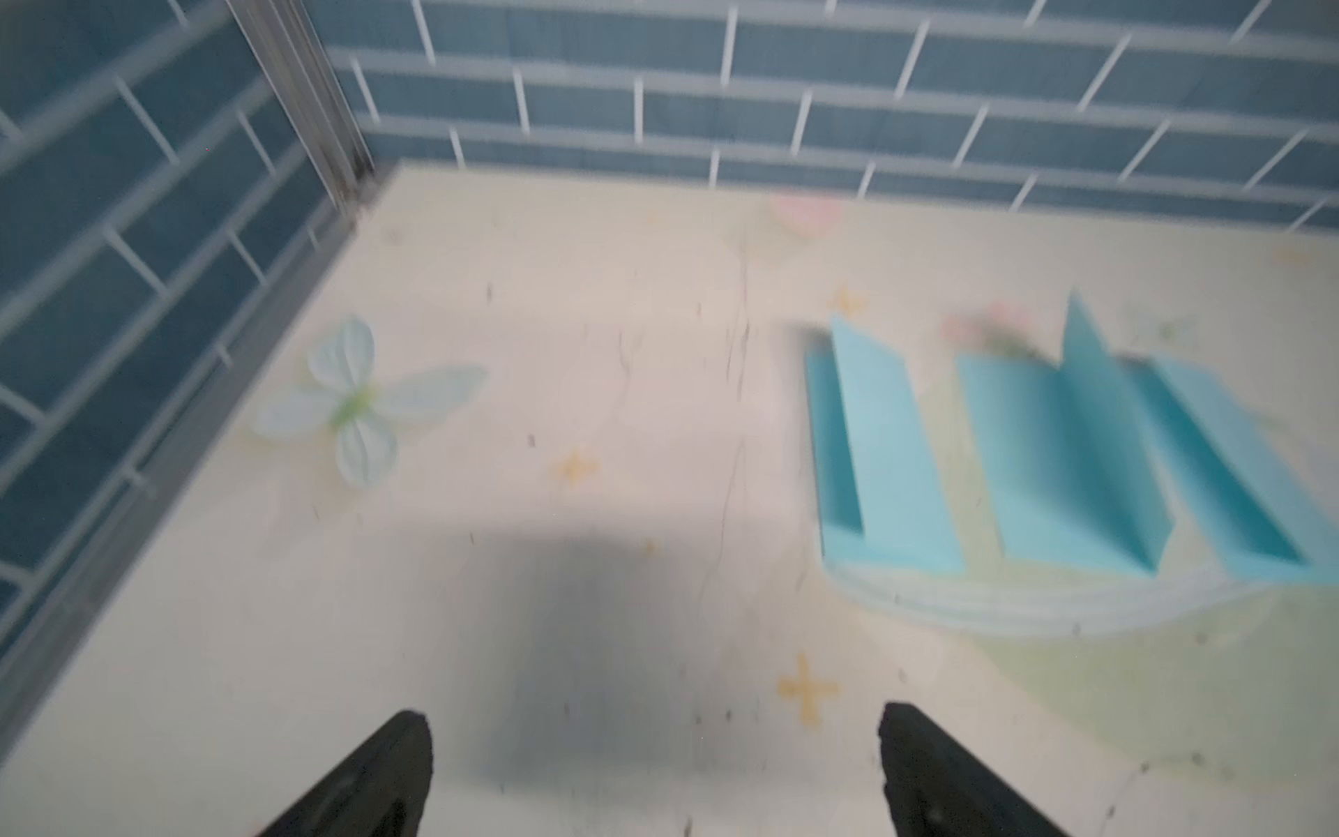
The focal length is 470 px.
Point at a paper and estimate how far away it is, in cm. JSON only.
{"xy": [886, 518], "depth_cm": 21.8}
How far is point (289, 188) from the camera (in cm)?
35.7
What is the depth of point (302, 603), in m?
0.196
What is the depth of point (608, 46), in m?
0.311
